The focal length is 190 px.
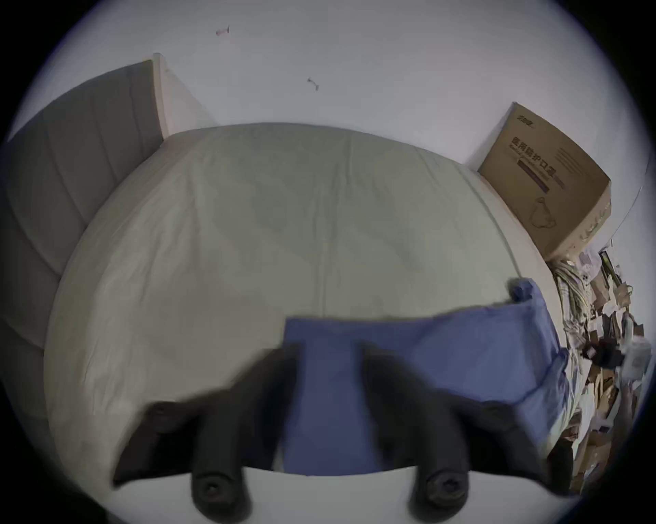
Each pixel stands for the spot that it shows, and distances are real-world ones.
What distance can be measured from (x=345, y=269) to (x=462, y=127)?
92.2cm

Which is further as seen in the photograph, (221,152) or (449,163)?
(449,163)

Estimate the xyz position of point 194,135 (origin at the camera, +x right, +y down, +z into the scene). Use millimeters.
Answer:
(-466, -446, 475)

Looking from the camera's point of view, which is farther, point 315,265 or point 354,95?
point 354,95

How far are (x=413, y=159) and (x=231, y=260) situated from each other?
0.640 m

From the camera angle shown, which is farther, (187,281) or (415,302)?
(415,302)

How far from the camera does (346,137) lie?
21.93 inches

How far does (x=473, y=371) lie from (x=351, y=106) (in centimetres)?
81.2

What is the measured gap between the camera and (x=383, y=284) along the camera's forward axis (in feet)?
0.816

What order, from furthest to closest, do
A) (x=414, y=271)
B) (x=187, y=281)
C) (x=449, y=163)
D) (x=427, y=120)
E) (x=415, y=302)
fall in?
(x=449, y=163) > (x=427, y=120) > (x=414, y=271) > (x=415, y=302) > (x=187, y=281)

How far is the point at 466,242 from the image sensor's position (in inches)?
13.65

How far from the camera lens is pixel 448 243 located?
12.98 inches

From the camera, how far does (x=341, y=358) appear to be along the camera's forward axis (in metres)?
0.182

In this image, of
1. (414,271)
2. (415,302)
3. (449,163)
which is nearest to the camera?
(415,302)

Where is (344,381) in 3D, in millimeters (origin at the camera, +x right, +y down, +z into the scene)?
(17, 122, 175)

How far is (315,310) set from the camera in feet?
0.699

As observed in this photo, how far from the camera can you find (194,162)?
14.21 inches

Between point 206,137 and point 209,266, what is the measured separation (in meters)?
0.537

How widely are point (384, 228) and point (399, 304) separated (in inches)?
5.36

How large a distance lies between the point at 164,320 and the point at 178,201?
0.230 metres

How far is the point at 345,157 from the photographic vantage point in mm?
456

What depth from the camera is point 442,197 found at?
440mm

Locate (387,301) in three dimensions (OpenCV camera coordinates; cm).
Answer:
(7.5, 4.8, 23.5)
